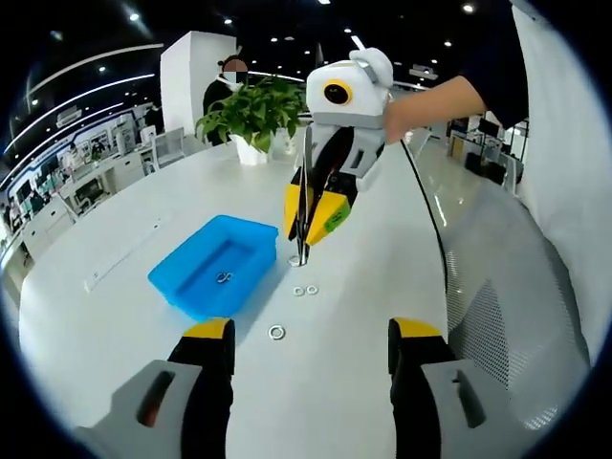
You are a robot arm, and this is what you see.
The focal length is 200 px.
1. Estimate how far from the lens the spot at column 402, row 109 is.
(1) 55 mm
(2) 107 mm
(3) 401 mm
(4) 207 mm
4
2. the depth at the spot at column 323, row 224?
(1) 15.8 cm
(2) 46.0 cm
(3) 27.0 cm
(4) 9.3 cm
1
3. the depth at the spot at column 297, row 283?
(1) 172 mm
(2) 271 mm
2
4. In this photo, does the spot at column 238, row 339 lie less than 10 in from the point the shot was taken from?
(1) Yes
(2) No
1
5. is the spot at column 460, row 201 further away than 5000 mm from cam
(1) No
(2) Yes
1
